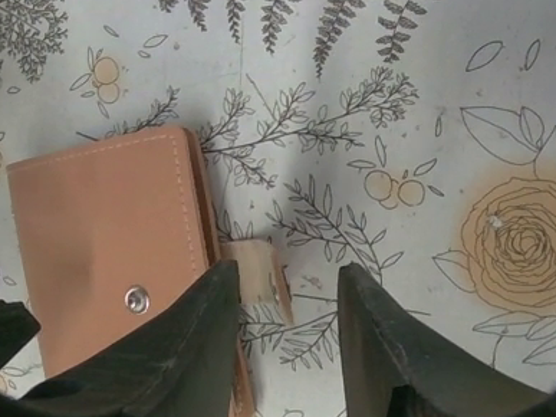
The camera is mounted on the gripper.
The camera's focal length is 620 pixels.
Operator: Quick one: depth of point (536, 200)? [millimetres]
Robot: About 181 mm
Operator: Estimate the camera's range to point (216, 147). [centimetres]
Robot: About 21.2 cm
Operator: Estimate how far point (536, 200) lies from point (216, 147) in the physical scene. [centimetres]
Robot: About 10.4 cm
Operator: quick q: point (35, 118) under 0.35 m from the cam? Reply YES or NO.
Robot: YES
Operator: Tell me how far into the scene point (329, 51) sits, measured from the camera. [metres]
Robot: About 0.196 m
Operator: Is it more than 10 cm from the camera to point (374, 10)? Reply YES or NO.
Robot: YES
